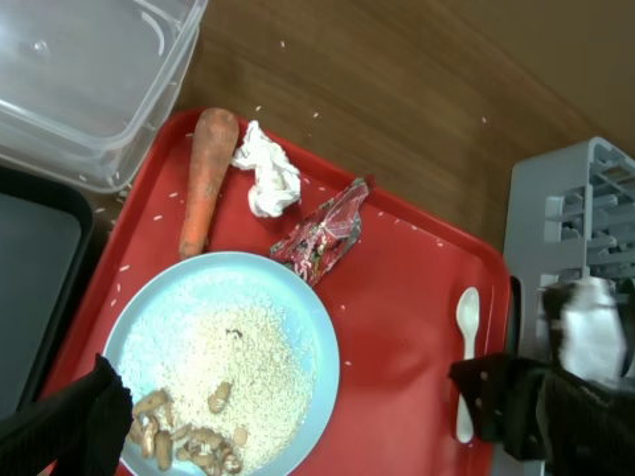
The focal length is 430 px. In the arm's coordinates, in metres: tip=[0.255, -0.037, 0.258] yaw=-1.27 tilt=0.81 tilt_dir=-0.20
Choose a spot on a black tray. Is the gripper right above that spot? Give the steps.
Black tray: at (3, 253)
Going straight down, the gripper lands at: (172, 354)
Offset right in the image: about -0.117 m
Offset up in the image: about 0.067 m
Image right, in the arm's axes = (cos(yaw), sin(yaw)) = (cos(-1.27), sin(-1.27)) = (0.296, -0.955)
Image up, in the arm's axes = (-sin(yaw), cos(yaw)) = (0.955, 0.296)
Move = offset right * image right + offset up * image up = -0.117 * (0.296, -0.955) + 0.067 * (0.955, 0.296) = (0.029, 0.132) m
Target = tip + move = (0.255, -0.037) + (0.029, 0.132) = (0.284, 0.095) m
Distance to move = sqrt(0.029^2 + 0.132^2) = 0.135 m
Lined up (within 0.02 m)? 0.135 >= 0.02, so no
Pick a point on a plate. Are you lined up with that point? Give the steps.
Plate: at (220, 277)
Going straight down, the gripper lands at: (172, 354)
Offset right in the image: about 0.031 m
Offset up in the image: about 0.062 m
Image right, in the arm's axes = (cos(yaw), sin(yaw)) = (cos(-1.27), sin(-1.27)) = (0.296, -0.955)
Image up, in the arm's axes = (-sin(yaw), cos(yaw)) = (0.955, 0.296)
Move = offset right * image right + offset up * image up = 0.031 * (0.296, -0.955) + 0.062 * (0.955, 0.296) = (0.068, -0.011) m
Target = tip + move = (0.255, -0.037) + (0.068, -0.011) = (0.323, -0.048) m
Distance to move = sqrt(0.068^2 + (-0.011)^2) = 0.069 m
Lined up (within 0.02 m)? 0.069 >= 0.02, so no
